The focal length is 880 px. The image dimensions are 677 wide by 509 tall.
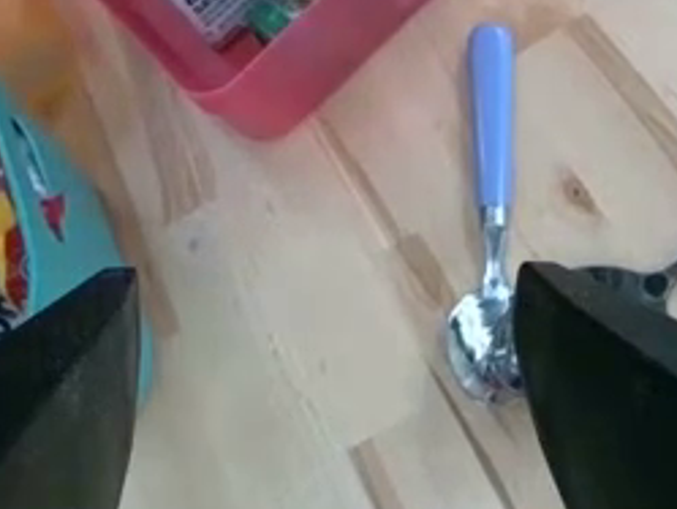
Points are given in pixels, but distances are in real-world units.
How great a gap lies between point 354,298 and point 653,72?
15.1 centimetres

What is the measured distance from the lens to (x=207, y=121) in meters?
0.419

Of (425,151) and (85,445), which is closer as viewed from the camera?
(85,445)

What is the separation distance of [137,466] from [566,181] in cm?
21.2

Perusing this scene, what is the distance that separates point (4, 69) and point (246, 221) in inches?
7.04

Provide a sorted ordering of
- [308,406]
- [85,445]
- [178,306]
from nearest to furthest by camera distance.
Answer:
[85,445]
[308,406]
[178,306]

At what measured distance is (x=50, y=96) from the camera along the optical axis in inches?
17.86

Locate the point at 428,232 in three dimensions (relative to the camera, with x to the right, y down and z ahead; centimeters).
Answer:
(3.6, -1.0, 37.0)

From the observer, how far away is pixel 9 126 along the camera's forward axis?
319 mm

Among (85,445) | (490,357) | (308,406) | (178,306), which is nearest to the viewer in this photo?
(85,445)

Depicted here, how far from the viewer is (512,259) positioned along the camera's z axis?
356mm

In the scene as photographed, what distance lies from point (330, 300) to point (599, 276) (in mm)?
106

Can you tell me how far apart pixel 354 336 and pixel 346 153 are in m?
0.081

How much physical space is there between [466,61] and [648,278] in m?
0.120

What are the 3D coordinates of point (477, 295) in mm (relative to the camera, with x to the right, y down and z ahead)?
(53, 15, 354)

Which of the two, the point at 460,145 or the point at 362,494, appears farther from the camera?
the point at 460,145

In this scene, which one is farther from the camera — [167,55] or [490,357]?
[167,55]

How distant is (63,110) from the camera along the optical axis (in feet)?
1.475

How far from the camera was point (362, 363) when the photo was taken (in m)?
0.361

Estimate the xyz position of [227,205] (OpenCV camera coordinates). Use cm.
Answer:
(-5.1, -2.3, 40.2)

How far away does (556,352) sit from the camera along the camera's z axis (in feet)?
0.355

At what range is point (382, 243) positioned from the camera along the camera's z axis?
37.4 centimetres

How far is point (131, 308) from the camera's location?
10.1cm
